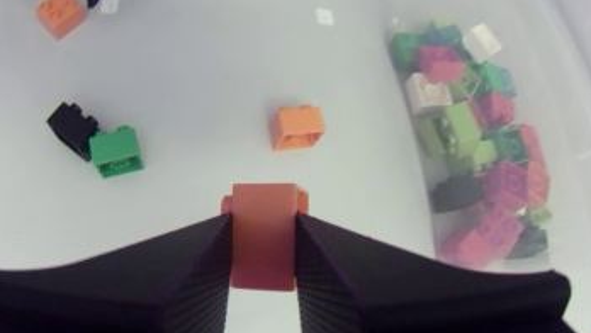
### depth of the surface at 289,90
About 30.6 cm from the camera.

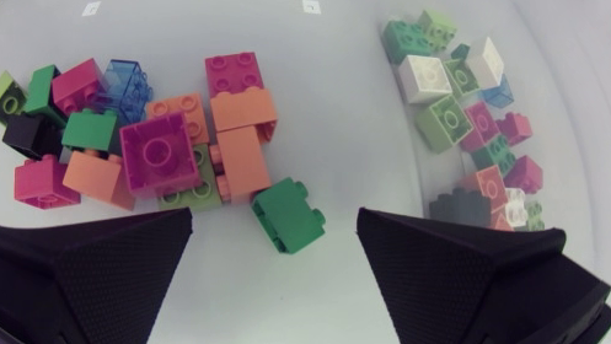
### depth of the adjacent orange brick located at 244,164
About 12.6 cm from the camera.

